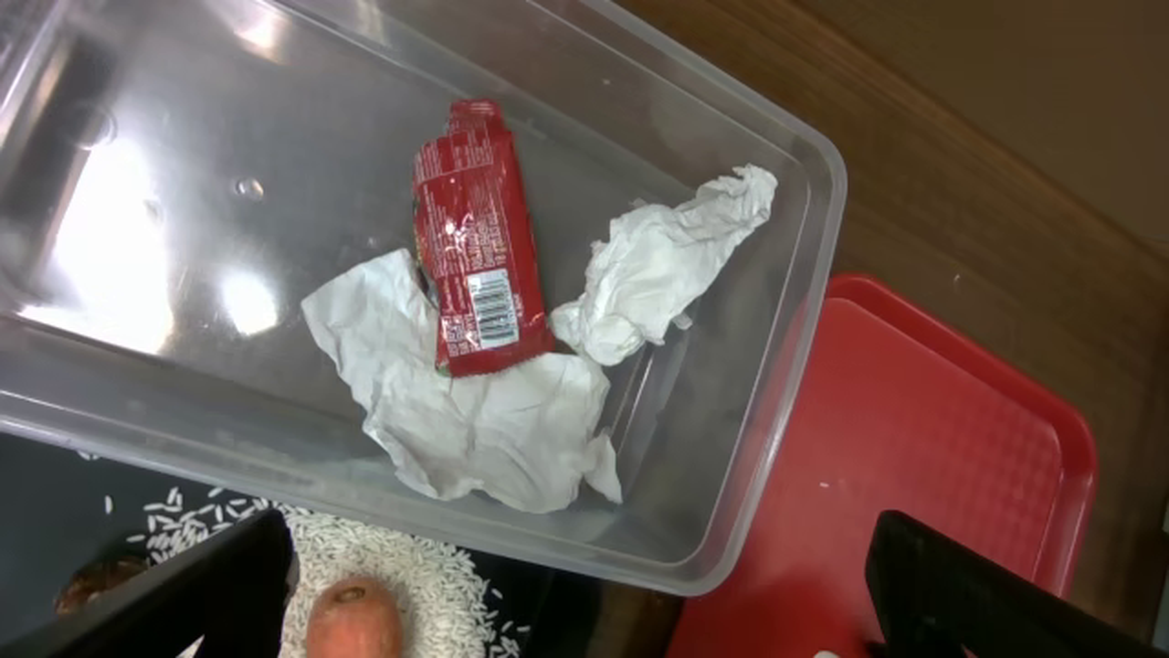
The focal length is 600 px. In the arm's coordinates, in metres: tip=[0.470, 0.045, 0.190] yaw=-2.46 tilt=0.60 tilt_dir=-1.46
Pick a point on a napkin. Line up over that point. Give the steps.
Napkin: pixel (494, 421)
Where the gripper would land: (449, 424)
Gap right in the image ~ 0.021 m
Gap up in the image ~ 0.000 m
Image right, in the arm's axes = (cos(yaw), sin(yaw)) = (cos(-2.46), sin(-2.46)) = (-0.777, -0.630)
Image up, in the arm's axes = (-sin(yaw), cos(yaw)) = (0.630, -0.777)
Move = gap right * image right + gap up * image up = 0.021 * (-0.777, -0.630) + 0.000 * (0.630, -0.777) = (-0.016, -0.013) m
Goal = tip + move = (0.470, 0.045) + (-0.016, -0.013) = (0.454, 0.032) m
Distance to move = sqrt((-0.016)**2 + (-0.013)**2) = 0.021 m
Already lined up (within 0.02 m)? 0.021 >= 0.02, so no
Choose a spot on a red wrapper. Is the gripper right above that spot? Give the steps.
Red wrapper: pixel (479, 238)
Where the gripper would land: (449, 424)
Gap right in the image ~ 0.010 m
Gap up in the image ~ 0.078 m
Image right, in the arm's axes = (cos(yaw), sin(yaw)) = (cos(-2.46), sin(-2.46)) = (-0.777, -0.630)
Image up, in the arm's axes = (-sin(yaw), cos(yaw)) = (0.630, -0.777)
Move = gap right * image right + gap up * image up = 0.010 * (-0.777, -0.630) + 0.078 * (0.630, -0.777) = (0.041, -0.067) m
Goal = tip + move = (0.470, 0.045) + (0.041, -0.067) = (0.511, -0.022) m
Distance to move = sqrt(0.041**2 + (-0.067)**2) = 0.079 m
Lined up (within 0.02 m)? 0.079 >= 0.02, so no
